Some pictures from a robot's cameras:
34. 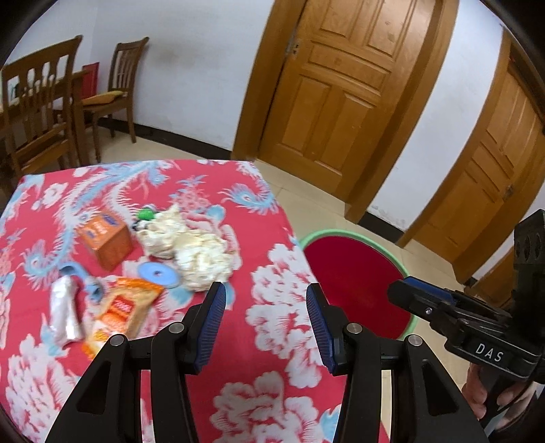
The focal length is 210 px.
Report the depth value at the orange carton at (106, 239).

Roughly 6.7 in.

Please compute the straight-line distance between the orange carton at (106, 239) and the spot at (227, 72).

Roughly 51.3 in.

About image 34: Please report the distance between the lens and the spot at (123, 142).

Roughly 54.4 in.

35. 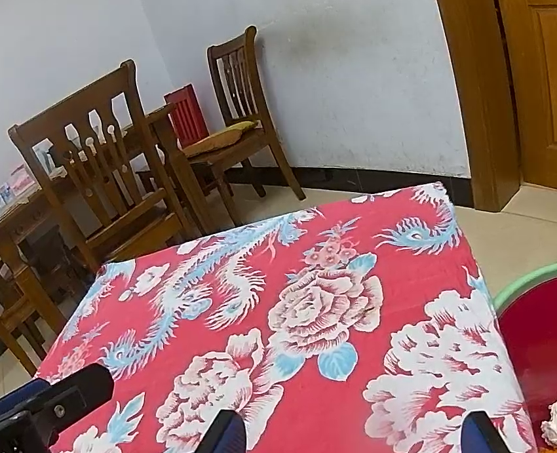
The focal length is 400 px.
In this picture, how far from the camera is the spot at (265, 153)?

Roughly 89.7 in.

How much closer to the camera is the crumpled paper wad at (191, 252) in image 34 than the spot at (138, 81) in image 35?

94.5 in.

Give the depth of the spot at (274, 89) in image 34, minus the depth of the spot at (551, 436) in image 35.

34.1 in.

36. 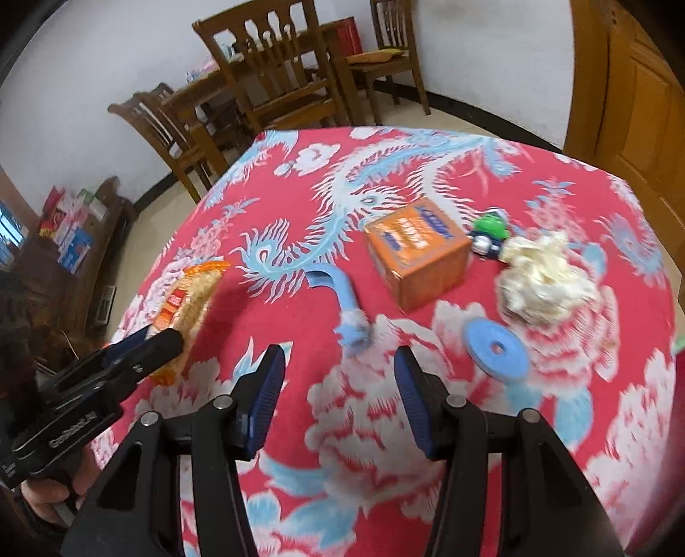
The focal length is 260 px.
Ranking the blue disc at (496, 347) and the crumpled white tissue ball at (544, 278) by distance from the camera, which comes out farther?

The blue disc.

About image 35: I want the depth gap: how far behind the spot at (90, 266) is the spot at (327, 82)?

Roughly 20.0 in.

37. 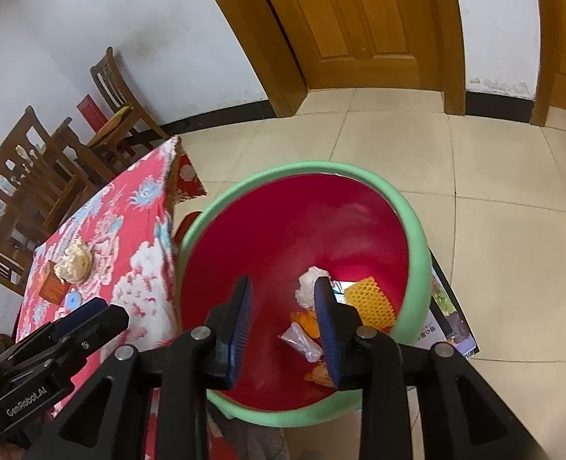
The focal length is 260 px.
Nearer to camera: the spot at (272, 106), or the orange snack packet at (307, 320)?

The orange snack packet at (307, 320).

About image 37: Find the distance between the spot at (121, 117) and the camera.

Roughly 56.2 in.

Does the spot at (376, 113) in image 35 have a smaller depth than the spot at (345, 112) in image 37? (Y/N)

N.

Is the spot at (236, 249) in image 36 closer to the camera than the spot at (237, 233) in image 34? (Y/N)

Y.

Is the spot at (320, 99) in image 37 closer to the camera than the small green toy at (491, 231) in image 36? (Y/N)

N.

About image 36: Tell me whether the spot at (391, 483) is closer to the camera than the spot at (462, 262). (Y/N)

Y.

